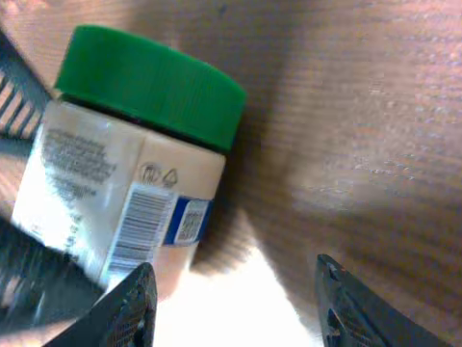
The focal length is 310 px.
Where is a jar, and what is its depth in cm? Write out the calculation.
Location: (132, 144)
Edge pixels: (87, 275), (168, 47)
Size in the image = √((168 − 87)² + (275 − 47)²) = 242 px
Actual size ≈ 7.1 cm
Distance = focal length × actual size ÷ size in the image = 310 × 7.1 ÷ 242 = 9.1 cm
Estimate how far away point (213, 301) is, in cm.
13.0
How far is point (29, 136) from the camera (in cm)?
13.3
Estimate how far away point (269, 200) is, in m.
0.121
